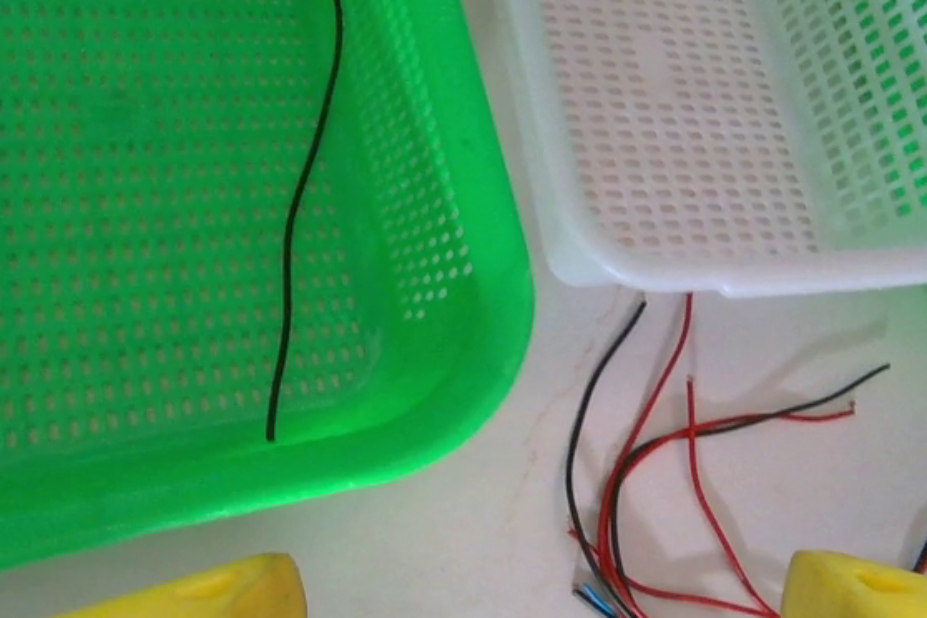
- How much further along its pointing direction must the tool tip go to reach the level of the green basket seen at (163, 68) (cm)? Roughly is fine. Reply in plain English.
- 25 centimetres forward.
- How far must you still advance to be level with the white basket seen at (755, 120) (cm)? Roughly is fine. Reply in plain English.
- 36 centimetres along the approach axis.
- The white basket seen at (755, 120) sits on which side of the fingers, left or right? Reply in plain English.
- Right, judging by the image.
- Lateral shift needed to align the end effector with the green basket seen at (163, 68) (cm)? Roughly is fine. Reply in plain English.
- That's 17 centimetres to the left.
